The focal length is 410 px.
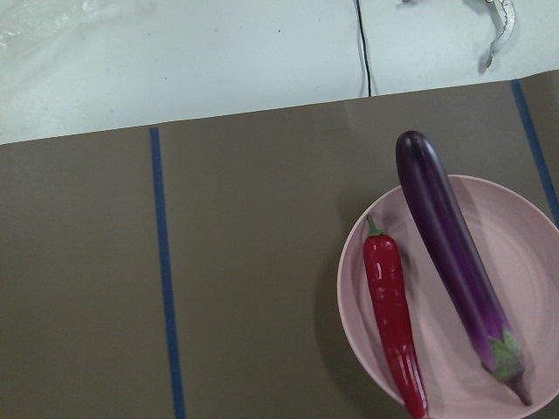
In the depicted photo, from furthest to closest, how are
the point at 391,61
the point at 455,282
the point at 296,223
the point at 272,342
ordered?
1. the point at 391,61
2. the point at 296,223
3. the point at 272,342
4. the point at 455,282

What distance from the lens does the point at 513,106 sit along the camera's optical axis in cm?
44.7

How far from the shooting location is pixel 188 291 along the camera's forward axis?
0.40 meters

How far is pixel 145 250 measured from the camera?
16.20 inches

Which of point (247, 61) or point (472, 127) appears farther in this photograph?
point (247, 61)

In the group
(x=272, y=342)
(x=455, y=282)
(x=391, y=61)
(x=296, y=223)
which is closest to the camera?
(x=455, y=282)

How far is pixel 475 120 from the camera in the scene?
443mm

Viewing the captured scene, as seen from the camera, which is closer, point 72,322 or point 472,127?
point 72,322

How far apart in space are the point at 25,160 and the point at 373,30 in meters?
0.48

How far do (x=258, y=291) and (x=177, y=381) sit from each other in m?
0.11

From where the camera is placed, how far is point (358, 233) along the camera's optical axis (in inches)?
15.35

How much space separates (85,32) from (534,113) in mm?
601

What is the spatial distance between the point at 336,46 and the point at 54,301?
0.48 meters

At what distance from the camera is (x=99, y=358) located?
38.8 centimetres

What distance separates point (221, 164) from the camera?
43.3 centimetres

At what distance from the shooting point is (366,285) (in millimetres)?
393

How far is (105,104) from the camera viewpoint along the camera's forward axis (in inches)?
22.10

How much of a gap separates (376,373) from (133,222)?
276 millimetres

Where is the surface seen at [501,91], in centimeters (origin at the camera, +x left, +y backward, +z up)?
(-24.7, -45.1, 13.4)

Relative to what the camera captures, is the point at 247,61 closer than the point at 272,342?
No

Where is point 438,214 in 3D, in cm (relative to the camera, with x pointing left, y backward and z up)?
(-13.8, -35.4, -0.2)

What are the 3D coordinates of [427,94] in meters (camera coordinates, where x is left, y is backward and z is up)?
(-0.164, -0.451, 0.130)

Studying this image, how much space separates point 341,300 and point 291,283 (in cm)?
5.8
